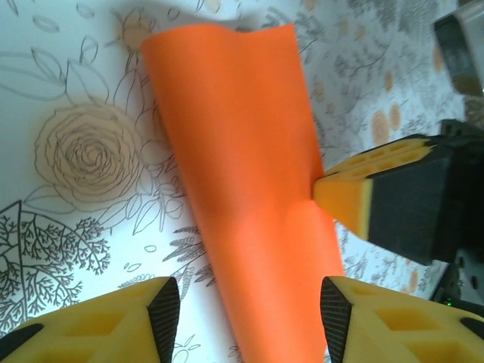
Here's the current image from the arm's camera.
(1) how much left or right till im lined up with the big drawn rose at pixel <91, 155>
[mm] Format: JSON Count right as positive.
Solution: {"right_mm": -62}
(2) which way in the cam pic up or down so the jaws face the big drawn rose at pixel <91, 155>
Format: JSON
Solution: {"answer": "up"}
(3) How far does the hand have to reach forward to get level with the big drawn rose at pixel <91, 155>? [mm] Format: JSON
Solution: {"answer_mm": 37}
